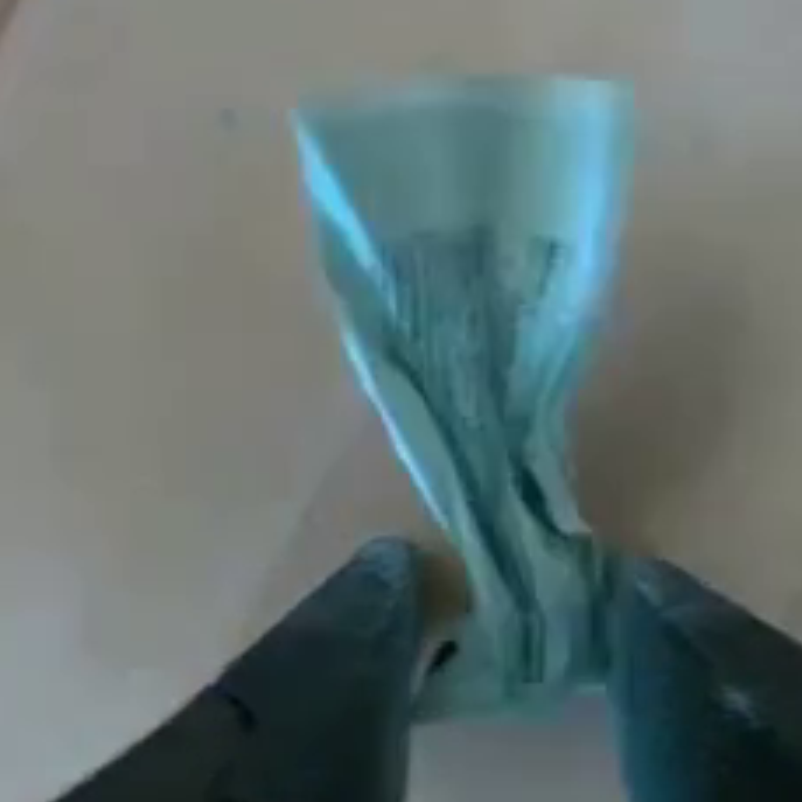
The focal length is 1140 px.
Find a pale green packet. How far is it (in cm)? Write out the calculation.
Pixel: (460, 169)
Opposite edges: (457, 81), (564, 691)
Span in pixels = √((564 - 457)² + (691 - 81)²) = 619 px
Physical span ≈ 5.2 cm
Distance = focal length · physical span / span in pixels = 1140 · 5.2 / 619 = 9.6 cm
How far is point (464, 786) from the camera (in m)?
0.102
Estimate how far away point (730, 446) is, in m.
0.099
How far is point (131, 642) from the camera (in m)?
0.099
